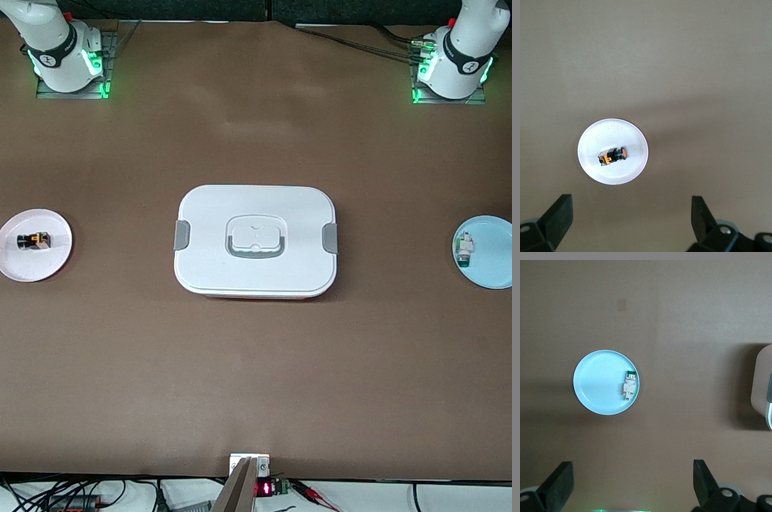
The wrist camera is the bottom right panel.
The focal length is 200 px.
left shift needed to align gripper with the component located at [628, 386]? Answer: yes
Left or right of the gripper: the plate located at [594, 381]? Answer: Left.
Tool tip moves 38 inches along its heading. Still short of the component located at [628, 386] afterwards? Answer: no
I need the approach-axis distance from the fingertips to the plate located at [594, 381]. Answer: I'd say 421 millimetres.
